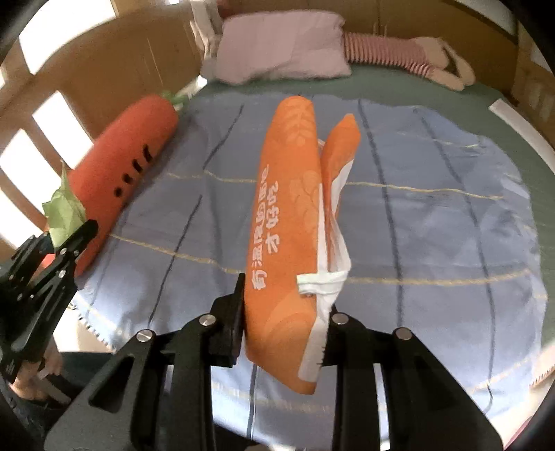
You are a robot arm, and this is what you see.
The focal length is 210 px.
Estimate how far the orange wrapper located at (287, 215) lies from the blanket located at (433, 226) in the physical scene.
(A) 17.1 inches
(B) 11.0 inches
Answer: B
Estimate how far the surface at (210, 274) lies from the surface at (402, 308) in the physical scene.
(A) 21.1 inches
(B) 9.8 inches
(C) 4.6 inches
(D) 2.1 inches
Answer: B
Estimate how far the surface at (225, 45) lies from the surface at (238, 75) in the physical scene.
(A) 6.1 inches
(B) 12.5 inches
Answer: A
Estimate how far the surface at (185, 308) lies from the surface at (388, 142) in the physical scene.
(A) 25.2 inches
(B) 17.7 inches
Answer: B
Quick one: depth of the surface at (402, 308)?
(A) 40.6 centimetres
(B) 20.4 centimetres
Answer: B
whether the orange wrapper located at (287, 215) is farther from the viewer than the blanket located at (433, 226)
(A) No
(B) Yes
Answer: A
